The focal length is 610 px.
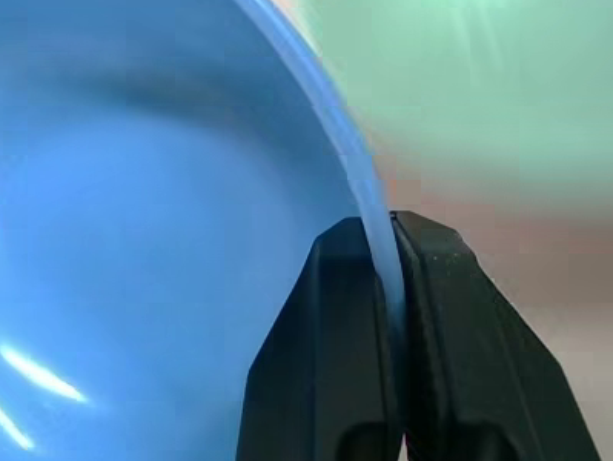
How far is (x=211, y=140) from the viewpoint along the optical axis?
11.8 cm

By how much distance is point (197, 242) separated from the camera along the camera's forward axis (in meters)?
0.127

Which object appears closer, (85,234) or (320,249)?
(320,249)

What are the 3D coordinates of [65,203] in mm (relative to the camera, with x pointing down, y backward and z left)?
(-6, -137, 54)

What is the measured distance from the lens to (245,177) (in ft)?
0.384

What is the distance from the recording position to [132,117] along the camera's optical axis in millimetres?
124

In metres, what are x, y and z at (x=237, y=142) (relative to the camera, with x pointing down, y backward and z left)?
(-0.017, -0.115, 0.013)

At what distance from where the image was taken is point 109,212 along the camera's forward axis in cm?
13.4

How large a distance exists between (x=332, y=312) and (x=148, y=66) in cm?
7.1

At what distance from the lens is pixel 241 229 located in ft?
0.397

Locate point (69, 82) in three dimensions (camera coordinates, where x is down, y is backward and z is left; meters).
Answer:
(-0.031, -0.126, 0.050)

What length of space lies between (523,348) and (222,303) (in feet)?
0.241

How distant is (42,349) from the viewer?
145 mm

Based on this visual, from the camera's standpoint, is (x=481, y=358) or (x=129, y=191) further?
(x=129, y=191)

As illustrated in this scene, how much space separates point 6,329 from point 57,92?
58 mm

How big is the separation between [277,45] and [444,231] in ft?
0.138

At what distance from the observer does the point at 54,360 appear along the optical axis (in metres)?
0.145

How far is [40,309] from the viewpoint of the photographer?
0.144 metres

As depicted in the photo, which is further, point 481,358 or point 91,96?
point 91,96

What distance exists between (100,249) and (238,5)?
0.227 ft
